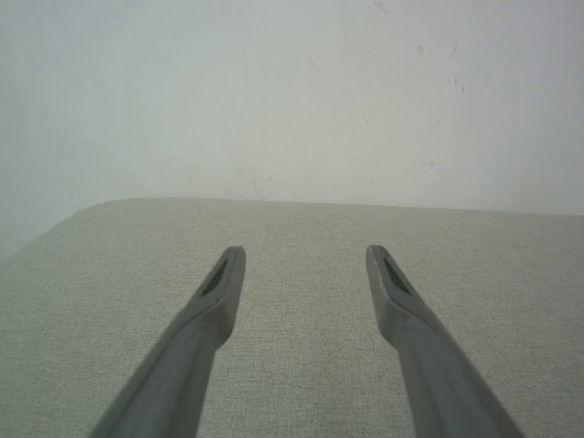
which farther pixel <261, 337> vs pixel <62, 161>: Pixel <62, 161>.
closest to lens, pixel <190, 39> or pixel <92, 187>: Pixel <190, 39>.
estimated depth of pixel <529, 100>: 21.6in.
